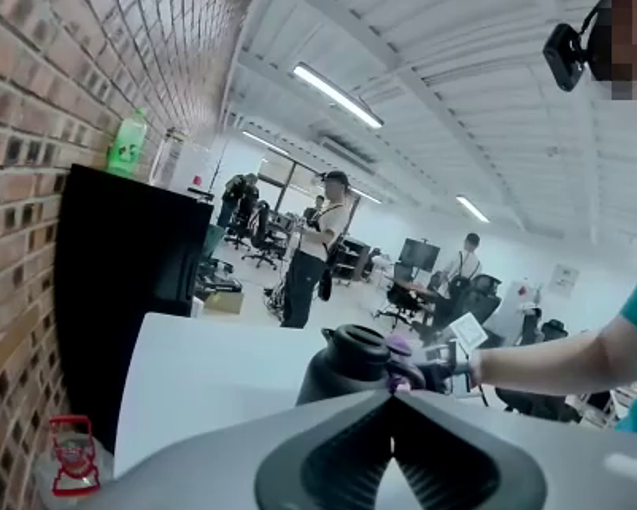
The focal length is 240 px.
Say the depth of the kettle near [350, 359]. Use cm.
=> The kettle near [350, 359] sits about 30.9 cm away.
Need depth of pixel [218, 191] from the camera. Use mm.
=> Roughly 5179 mm from the viewpoint.
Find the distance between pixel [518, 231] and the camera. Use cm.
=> Pixel [518, 231] sits about 341.7 cm away.
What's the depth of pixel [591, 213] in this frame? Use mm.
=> It's 1927 mm away.
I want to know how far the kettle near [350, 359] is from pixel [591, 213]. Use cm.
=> About 400.3 cm, straight-line.
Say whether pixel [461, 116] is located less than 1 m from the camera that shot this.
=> no
